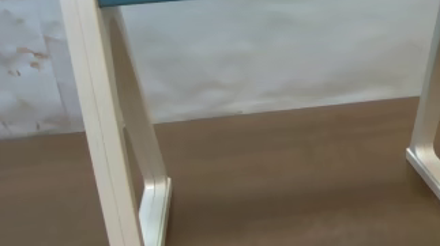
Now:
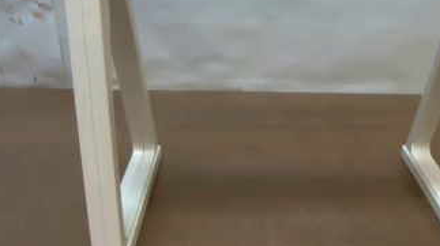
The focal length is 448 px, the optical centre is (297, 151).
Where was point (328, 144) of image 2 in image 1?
[334, 156]
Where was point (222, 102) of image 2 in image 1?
[224, 127]
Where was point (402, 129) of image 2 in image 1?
[404, 132]
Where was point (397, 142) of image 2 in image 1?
[400, 145]
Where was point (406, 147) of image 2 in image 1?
[410, 150]
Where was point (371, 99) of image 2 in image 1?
[368, 107]
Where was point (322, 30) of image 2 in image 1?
[312, 46]
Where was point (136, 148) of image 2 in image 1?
[148, 183]
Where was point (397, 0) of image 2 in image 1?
[381, 8]
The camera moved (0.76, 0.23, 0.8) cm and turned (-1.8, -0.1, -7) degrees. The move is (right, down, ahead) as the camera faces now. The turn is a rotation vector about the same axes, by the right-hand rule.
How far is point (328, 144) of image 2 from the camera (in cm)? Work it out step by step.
In image 1: (334, 156)
Lens distortion: small
Corrected for the turn = (334, 156) rotated by (1.8, 0.1, 7) degrees = (335, 146)
Disparity in x = 335 − 328 = 7 px, too small to triangulate
Depth ≈ 51.7 cm
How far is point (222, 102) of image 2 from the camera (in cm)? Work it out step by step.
In image 1: (224, 127)
Lens distortion: small
Corrected for the turn = (224, 127) rotated by (1.8, 0.1, 7) degrees = (229, 104)
Disparity in x = 229 − 222 = 7 px, too small to triangulate
Depth ≈ 59.8 cm
